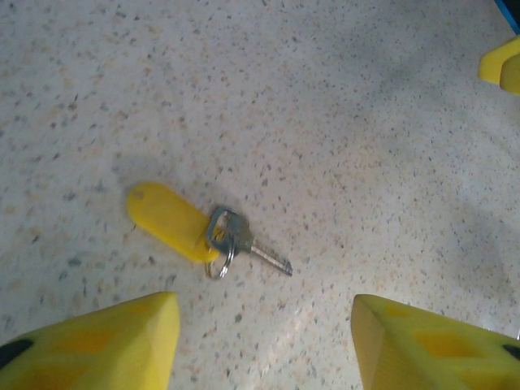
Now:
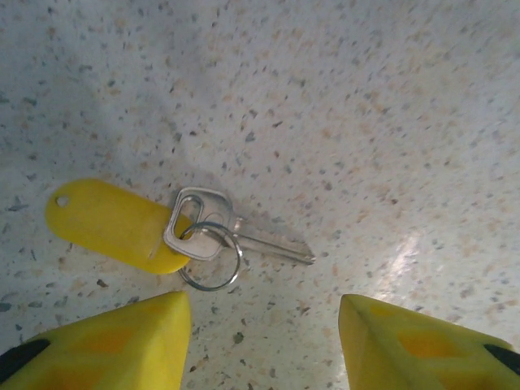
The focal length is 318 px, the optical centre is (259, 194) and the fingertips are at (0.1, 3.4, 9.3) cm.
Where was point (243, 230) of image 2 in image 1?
[252, 243]
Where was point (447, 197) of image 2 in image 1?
[370, 250]
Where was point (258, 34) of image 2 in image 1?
[279, 117]
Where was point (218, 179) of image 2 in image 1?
[241, 205]
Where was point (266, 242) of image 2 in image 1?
[265, 255]
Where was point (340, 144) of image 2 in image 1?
[317, 201]
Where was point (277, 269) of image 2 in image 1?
[269, 275]
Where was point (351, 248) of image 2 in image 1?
[314, 270]
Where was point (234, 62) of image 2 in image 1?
[262, 130]
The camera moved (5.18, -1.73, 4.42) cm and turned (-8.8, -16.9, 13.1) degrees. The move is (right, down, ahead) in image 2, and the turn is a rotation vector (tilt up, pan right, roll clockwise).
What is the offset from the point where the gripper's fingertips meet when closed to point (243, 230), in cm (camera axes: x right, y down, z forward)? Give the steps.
Same point in image 1: (252, 243)
Lens distortion: small
With the camera's turn undone = (252, 243) rotated by (8.8, 16.9, -13.1) degrees = (353, 184)
Disparity in x = 353 − 243 = 110 px
Pixels from centre = 353 − 259 = 94 px
Depth = (focal length × move right − pixels from centre × move ahead) / disparity = (318 × 5.18 − 94 × 4.42) / 110 = (1647.24 − 415.48) / 110 = 1231.76 / 110 = 11.2 cm
Right of the camera = (x − centre x) × depth / focal length = (243 − 259) × 11.2 / 318 = -0.6 cm
Down from the camera = (y − centre y) × depth / focal length = (230 − 194) × 11.2 / 318 = 1.3 cm
From the fingertips = (right, down, depth) − fingertips = (-0.6, 1.3, 11.2) − (0.1, 3.4, 9.3) = (-0.7, -2.1, 1.9) cm
Between the fingers? no
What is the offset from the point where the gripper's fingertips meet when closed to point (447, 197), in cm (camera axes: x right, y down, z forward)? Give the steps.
Same point in image 1: (370, 250)
Lens distortion: small
With the camera's turn undone = (370, 250) rotated by (8.8, 16.9, -13.1) degrees = (495, 163)
Disparity in x = 495 − 447 = 48 px
Pixels from centre = 495 − 259 = 236 px
Depth = (focal length × move right − pixels from centre × move ahead) / disparity = (318 × 5.18 − 236 × 4.42) / 48 = (1647.24 − 1043.12) / 48 = 604.12 / 48 = 12.6 cm
Right of the camera = (x − centre x) × depth / focal length = (447 − 259) × 12.6 / 318 = 7.4 cm
Down from the camera = (y − centre y) × depth / focal length = (197 − 194) × 12.6 / 318 = 0.1 cm
From the fingertips = (right, down, depth) − fingertips = (7.4, 0.1, 12.6) − (0.1, 3.4, 9.3) = (7.3, -3.3, 3.3) cm
Between the fingers? no
